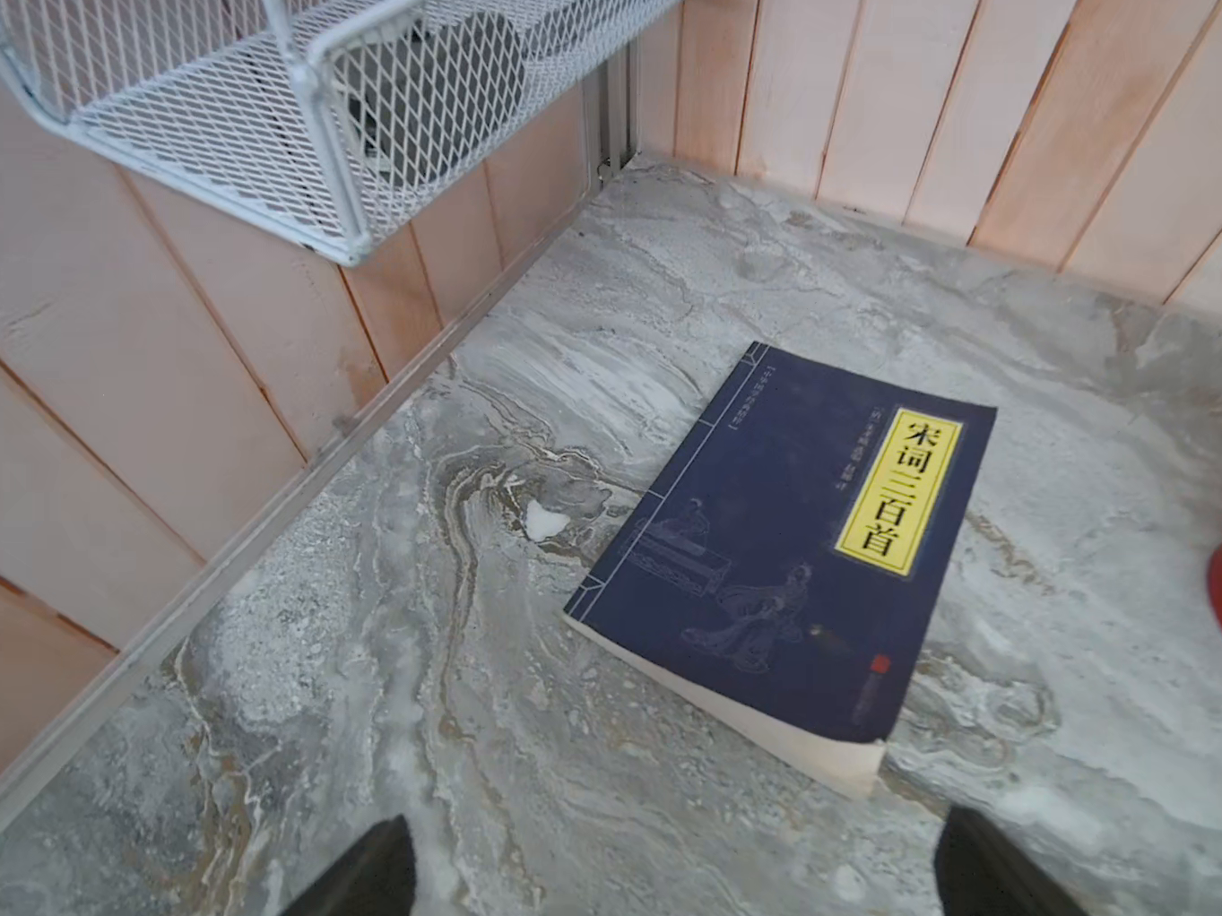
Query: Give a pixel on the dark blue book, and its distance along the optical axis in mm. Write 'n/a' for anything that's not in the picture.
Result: (790, 552), 251 mm
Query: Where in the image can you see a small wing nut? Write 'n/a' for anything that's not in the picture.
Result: n/a
